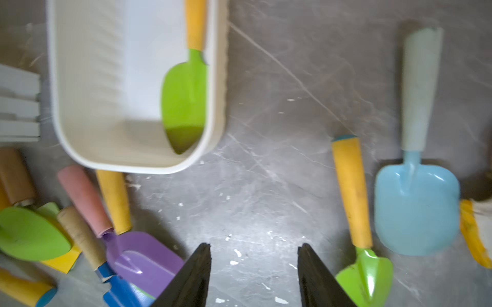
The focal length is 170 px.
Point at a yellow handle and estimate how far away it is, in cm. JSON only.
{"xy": [347, 156], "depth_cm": 17.0}
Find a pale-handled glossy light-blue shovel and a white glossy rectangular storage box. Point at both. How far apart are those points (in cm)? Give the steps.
Pale-handled glossy light-blue shovel: pixel (417, 190), depth ≈ 17.3 cm
White glossy rectangular storage box: pixel (116, 42), depth ≈ 20.9 cm
Offset in the image plane ≈ 36.5 cm
Depth offset = 20.9 − 17.3 = 3.6 cm
Total distance = √(offset in the image plane² + depth offset²) = √(36.5² + 3.6²) = 36.7 cm
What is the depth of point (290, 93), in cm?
19.6
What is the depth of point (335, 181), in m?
0.196
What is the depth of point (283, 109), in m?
0.199
